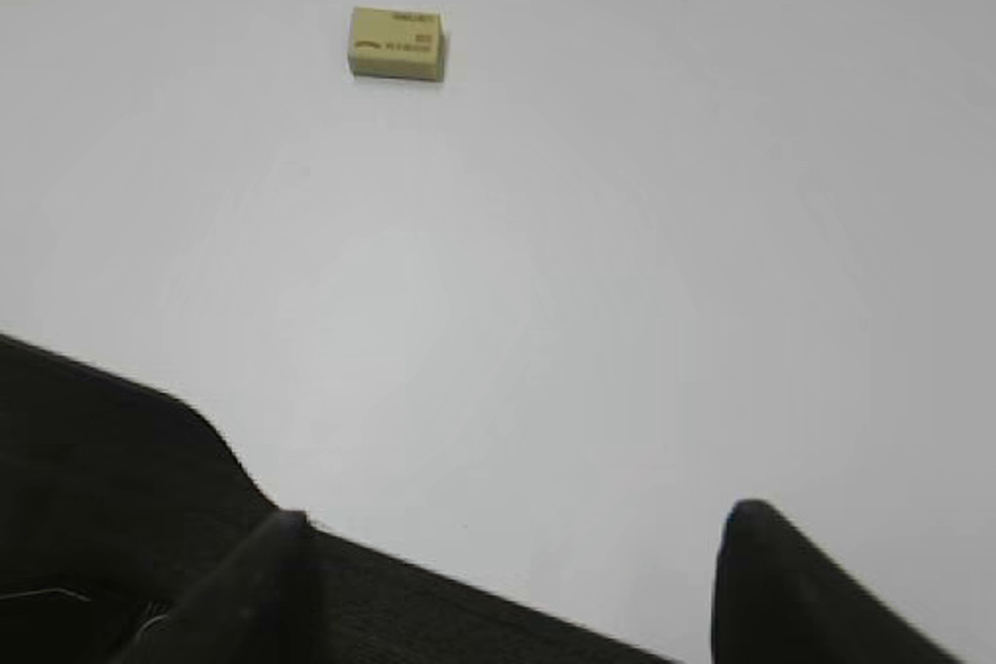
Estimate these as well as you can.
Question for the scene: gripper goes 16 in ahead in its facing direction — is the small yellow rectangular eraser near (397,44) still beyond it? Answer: No
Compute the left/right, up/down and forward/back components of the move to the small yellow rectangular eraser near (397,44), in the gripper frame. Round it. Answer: 4 cm left, 4 cm up and 26 cm forward
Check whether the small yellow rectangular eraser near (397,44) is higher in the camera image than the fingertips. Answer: Yes
